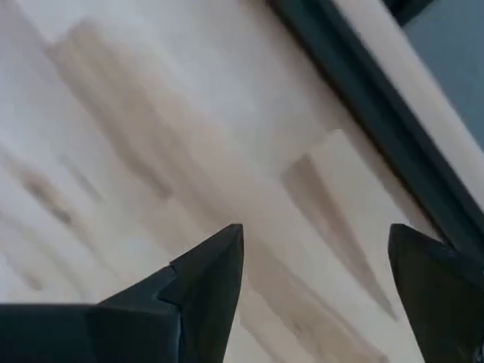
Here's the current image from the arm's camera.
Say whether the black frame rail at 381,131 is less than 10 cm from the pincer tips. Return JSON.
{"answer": true}
